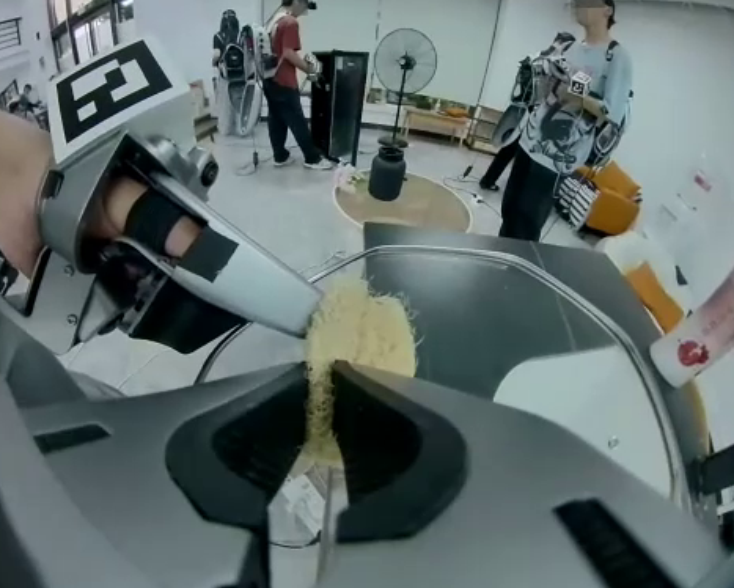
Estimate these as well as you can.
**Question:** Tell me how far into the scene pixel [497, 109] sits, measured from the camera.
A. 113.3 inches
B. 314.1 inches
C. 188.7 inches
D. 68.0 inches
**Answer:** A.

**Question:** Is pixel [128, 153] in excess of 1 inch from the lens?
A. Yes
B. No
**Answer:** A.

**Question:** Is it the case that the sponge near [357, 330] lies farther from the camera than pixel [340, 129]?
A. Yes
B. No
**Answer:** B.

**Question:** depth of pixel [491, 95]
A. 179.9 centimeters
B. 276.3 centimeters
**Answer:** B.

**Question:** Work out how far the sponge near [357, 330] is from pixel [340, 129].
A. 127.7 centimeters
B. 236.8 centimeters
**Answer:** B.

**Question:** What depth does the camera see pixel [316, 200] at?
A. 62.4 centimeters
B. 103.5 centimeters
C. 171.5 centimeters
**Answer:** C.

